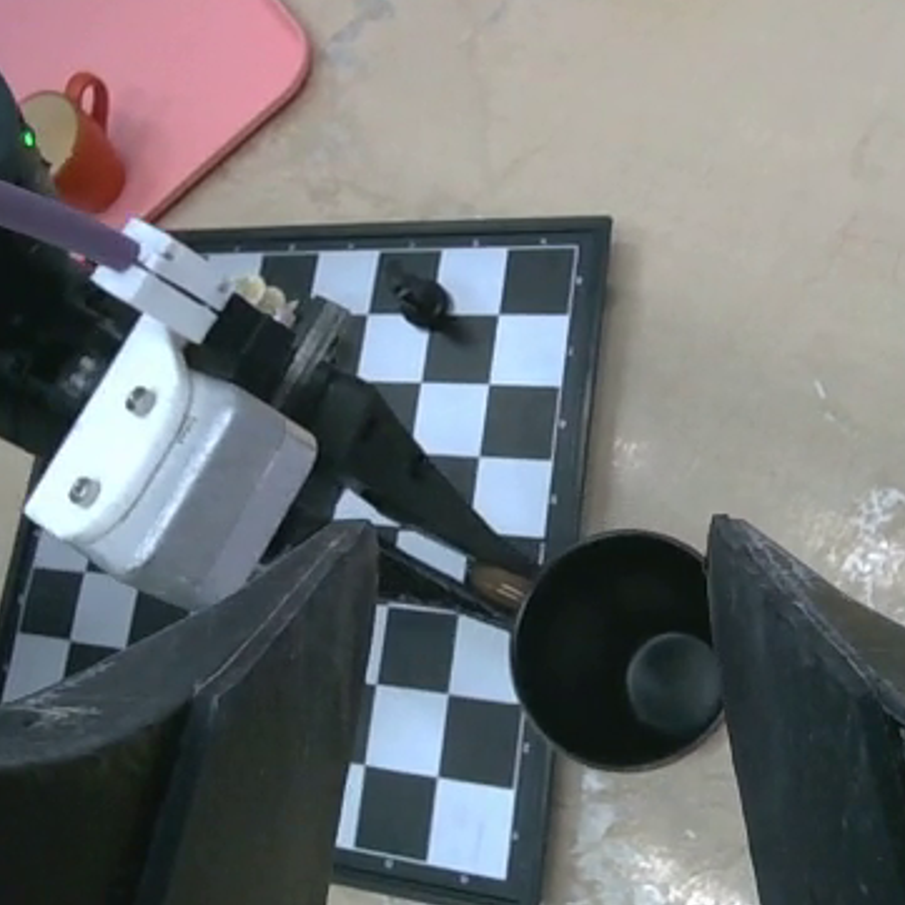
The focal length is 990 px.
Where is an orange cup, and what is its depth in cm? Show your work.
Pixel: (66, 121)
Endpoints: (59, 92), (110, 204)
Size in the image = √((110 - 59)² + (204 - 92)²) = 123 px
Physical size ≈ 6.7 cm
Depth = focal length × physical size / size in the image = 990 × 6.7 / 123 = 53.9 cm
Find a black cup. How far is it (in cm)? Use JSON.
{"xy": [612, 660], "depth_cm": 33.5}
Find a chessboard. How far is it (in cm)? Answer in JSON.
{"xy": [444, 793], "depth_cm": 42.7}
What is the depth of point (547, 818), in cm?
41.5
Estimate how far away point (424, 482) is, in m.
0.286
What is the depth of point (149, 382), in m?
0.190
